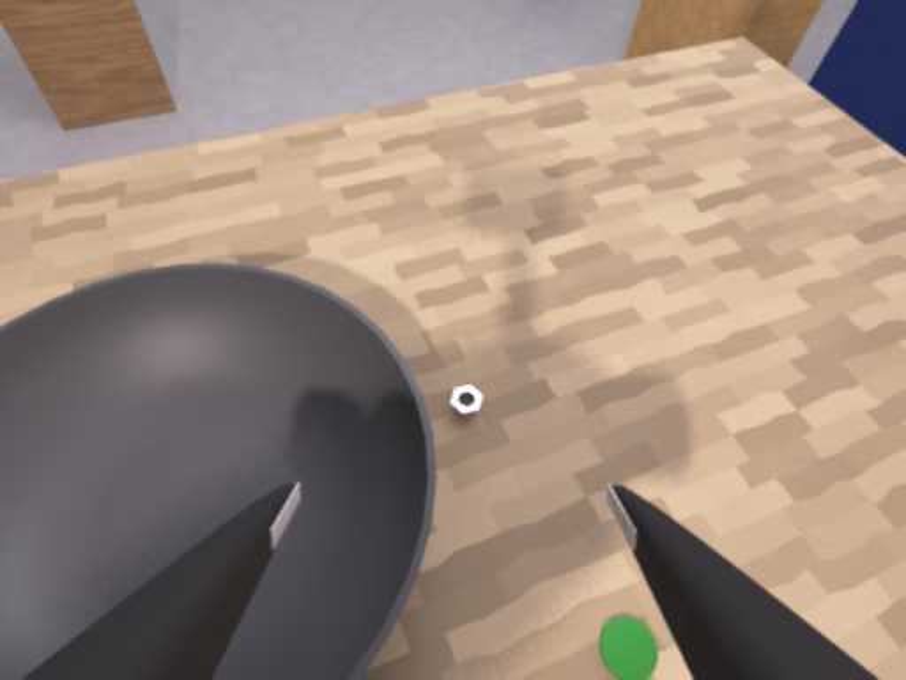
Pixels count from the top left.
Give me the depth of the bowl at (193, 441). 9.6 inches
gap between jaw tips and the nut? 3.6 inches
What would it take, sideways and vertically, for the arm to point at the coin? right 2.6 inches, then down 2.9 inches
